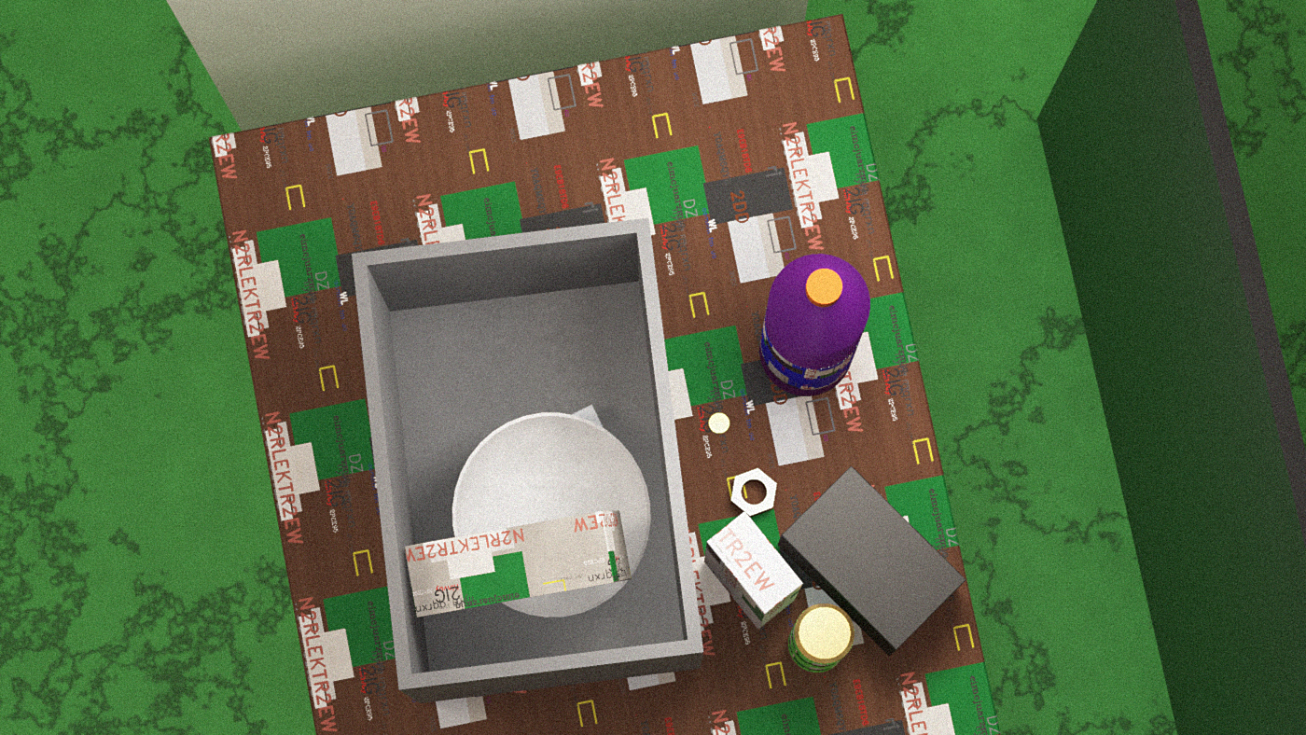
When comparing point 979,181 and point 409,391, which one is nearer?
point 409,391

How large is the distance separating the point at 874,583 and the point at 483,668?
0.38 metres

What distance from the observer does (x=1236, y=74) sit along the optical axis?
3.46 metres

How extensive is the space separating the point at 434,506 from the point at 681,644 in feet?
1.14

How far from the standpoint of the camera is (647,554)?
8.863 feet

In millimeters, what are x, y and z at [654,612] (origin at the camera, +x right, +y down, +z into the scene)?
(1, 227, 2693)

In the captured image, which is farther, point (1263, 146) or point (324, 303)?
point (1263, 146)

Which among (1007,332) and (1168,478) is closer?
(1168,478)

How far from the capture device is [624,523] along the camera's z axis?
2.68 m

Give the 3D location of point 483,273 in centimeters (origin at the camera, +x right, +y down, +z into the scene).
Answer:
(-15.3, -8.4, 262.2)

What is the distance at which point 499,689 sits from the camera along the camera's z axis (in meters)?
2.63

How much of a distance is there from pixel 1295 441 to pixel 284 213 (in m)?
0.96

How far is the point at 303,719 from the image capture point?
3.33 metres

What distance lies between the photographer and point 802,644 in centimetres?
255.7

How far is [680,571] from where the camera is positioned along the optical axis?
248.1cm

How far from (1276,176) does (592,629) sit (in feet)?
3.88

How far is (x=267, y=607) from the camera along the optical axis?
3356 millimetres
